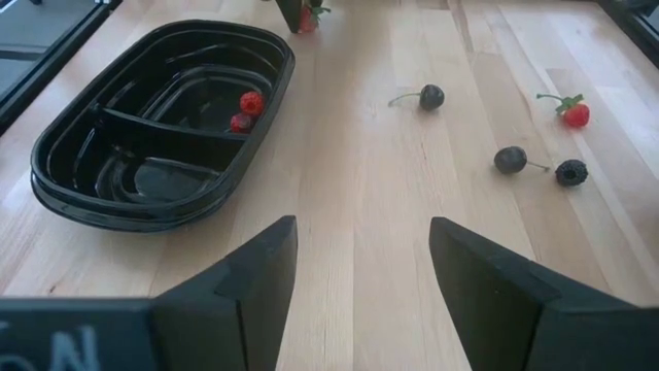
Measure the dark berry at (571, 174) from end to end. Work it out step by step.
Actual size ~ 2.3 cm
Endpoints: (571, 160), (571, 186)
Size in pixels = 186 - 160 = 26 px
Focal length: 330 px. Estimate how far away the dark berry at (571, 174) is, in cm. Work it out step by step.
Distance = focal length * actual size / size in pixels = 330 * 2.3 / 26 = 29.2 cm
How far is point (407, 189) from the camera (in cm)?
29.4
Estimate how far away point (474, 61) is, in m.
0.418
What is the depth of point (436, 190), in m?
0.295
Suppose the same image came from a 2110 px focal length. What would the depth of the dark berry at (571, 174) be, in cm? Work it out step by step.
Distance = focal length * actual size / size in pixels = 2110 * 2.3 / 26 = 186.7 cm
